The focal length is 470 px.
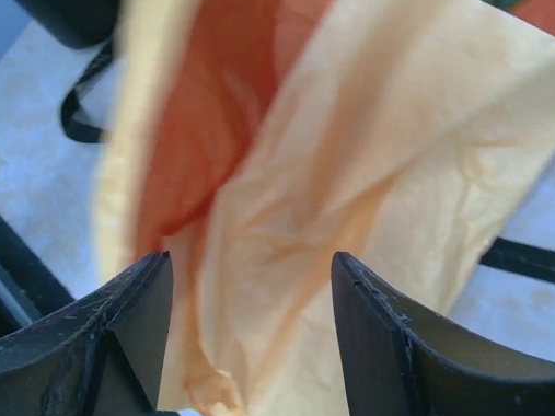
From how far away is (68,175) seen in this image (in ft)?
1.465

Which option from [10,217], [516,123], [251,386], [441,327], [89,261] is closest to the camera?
[441,327]

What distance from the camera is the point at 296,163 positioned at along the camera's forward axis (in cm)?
29.9

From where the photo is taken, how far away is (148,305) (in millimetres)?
112

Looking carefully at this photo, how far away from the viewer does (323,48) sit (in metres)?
0.300

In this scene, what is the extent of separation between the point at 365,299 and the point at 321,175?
0.194 meters

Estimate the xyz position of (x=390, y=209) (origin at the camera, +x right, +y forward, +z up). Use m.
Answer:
(0.066, 0.281, -0.001)

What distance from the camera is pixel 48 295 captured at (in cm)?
41.5

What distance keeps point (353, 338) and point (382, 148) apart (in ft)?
0.599

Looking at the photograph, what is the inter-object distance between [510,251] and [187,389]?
0.723 ft

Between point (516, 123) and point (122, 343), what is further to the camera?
point (516, 123)

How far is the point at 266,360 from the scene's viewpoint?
0.913 feet

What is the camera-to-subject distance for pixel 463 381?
0.055 metres

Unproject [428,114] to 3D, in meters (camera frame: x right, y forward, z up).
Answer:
(0.085, 0.267, 0.053)

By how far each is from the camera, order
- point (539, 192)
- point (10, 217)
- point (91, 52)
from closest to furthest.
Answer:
point (539, 192) → point (10, 217) → point (91, 52)

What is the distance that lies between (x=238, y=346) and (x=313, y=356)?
4.6 cm

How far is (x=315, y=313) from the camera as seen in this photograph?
0.276m

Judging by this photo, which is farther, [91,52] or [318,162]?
[91,52]

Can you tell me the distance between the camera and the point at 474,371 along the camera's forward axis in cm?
6.0

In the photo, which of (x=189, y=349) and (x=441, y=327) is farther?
(x=189, y=349)

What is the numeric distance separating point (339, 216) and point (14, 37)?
1.751 feet

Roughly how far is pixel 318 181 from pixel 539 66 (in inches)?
5.17

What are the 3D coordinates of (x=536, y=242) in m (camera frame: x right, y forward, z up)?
(0.162, 0.301, -0.021)
